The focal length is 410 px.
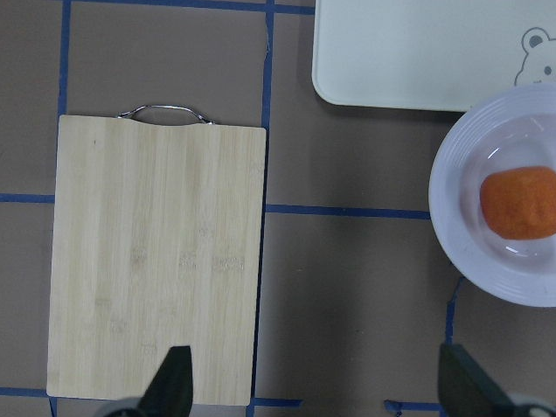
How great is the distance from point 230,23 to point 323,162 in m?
0.197

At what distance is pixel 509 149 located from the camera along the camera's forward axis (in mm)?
435

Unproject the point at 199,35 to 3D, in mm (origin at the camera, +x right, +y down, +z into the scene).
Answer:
(-92, -204, 480)

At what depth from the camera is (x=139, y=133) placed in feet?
1.531

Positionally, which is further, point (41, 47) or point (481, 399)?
point (41, 47)

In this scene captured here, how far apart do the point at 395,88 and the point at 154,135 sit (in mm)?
289

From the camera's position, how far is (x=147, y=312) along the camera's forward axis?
47.4 centimetres

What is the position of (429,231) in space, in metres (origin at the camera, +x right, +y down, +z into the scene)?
(0.184, 0.028, 0.491)

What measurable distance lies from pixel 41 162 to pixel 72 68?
116 mm

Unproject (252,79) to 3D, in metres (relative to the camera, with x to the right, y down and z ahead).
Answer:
(-0.031, -0.153, 0.483)

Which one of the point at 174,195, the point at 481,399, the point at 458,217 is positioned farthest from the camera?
the point at 174,195

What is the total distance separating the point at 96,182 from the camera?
0.469 m

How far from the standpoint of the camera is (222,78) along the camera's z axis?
1.582 feet

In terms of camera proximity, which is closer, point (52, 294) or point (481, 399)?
point (481, 399)

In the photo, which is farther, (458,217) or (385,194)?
(385,194)

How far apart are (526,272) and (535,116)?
0.164 meters

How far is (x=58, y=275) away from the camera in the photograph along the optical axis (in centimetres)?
47.3

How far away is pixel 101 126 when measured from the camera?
18.38 inches

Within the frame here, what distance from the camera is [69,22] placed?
47.6 centimetres

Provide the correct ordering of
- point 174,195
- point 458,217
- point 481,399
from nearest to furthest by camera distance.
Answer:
point 481,399, point 458,217, point 174,195

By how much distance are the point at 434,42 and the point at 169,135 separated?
334 millimetres

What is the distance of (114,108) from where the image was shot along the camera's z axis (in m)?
0.480

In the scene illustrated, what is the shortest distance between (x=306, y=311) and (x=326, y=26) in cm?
34.2
